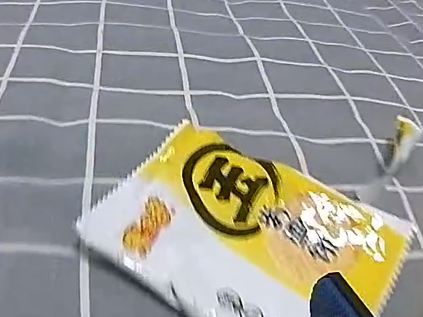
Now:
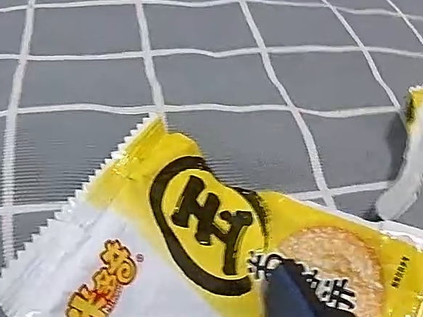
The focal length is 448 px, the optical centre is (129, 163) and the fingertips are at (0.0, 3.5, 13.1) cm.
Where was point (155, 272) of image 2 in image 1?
[184, 219]
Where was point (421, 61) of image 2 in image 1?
[398, 108]
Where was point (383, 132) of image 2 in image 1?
[359, 155]
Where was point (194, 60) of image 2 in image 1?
[220, 99]
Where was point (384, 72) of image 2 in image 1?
[364, 115]
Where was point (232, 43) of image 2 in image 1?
[249, 89]
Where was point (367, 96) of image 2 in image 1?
[350, 131]
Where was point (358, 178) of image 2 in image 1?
[339, 182]
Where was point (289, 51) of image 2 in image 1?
[291, 97]
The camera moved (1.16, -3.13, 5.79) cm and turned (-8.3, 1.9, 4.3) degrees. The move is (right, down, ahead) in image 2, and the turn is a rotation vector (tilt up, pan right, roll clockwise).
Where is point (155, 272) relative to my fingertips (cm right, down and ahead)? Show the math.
In image 1: (184, 219)
Lens distortion: small
Corrected for the turn = (184, 219) rotated by (8.3, -1.9, -4.3) degrees = (170, 150)
Shift in y = 150 − 272 = -122 px
Pixels from centre = 150 − 163 = -13 px
Depth = (focal length × move down − pixels from centre × move ahead) / shift = (448 × (-3.13) − (-13) × 5.79) / (-122) = (-1402.24 − (-75.27)) / (-122) = -1326.97 / (-122) = 10.9 cm
Right of the camera = (x − centre x) × depth / focal length = (155 − 129) × 10.9 / 448 = 0.6 cm
Down from the camera = (y − centre y) × depth / focal length = (272 − 163) × 10.9 / 448 = 2.7 cm
From the fingertips = (right, down, depth) − fingertips = (0.6, 2.7, 10.9) − (0.0, 3.5, 13.1) = (0.6, -0.8, -2.2) cm
Between the fingers? maybe
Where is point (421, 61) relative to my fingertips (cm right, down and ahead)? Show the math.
In image 1: (398, 108)
Lens distortion: too large to triangulate
Estimated depth ≈ 18.1 cm
Right of the camera ≈ 14.3 cm
Down from the camera ≈ -5.0 cm
From the fingertips = (right, down, depth) − fingertips = (14.3, -5.0, 18.1) − (0.0, 3.5, 13.1) = (14.3, -8.5, 5.0) cm
Between the fingers? no
